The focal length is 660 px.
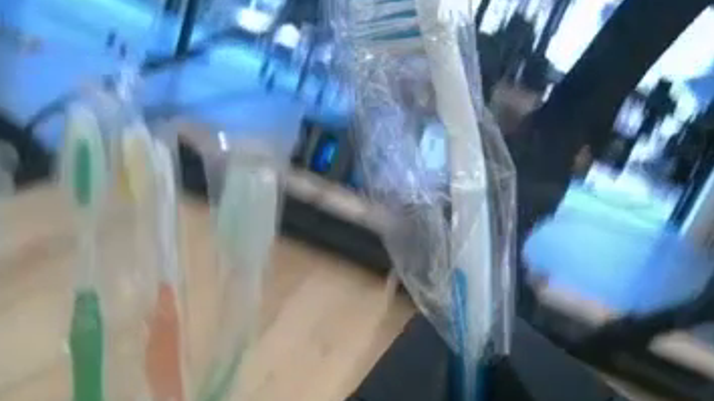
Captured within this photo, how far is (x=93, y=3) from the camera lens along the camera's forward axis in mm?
4867

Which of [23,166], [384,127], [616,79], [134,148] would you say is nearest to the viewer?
[384,127]

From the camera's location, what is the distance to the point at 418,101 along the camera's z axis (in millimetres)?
99

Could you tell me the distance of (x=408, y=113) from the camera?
9.9 cm

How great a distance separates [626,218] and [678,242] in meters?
0.341

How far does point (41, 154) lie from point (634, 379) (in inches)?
22.16

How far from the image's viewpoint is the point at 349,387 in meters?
0.448

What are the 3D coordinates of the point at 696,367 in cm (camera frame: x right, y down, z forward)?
(33.8, 16.6, 61.8)

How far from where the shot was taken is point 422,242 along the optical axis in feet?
0.310

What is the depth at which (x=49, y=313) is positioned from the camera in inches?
16.66

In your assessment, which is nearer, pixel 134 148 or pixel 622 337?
pixel 134 148

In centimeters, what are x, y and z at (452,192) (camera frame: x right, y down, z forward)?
(1.4, -0.1, 9.3)

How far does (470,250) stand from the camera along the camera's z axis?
9.0 cm

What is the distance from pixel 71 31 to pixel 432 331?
4636mm

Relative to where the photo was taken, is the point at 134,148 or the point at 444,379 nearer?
the point at 444,379

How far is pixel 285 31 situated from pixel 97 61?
1192 mm

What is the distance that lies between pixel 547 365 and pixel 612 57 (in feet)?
1.495

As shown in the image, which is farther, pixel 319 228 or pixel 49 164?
pixel 319 228

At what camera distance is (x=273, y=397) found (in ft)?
1.358

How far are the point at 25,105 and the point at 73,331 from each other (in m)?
3.209

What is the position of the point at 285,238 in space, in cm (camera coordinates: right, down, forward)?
(-6.8, 3.7, 64.0)

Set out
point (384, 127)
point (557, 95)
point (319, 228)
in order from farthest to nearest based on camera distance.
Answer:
point (319, 228), point (557, 95), point (384, 127)

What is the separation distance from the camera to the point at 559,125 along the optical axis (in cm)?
52.6
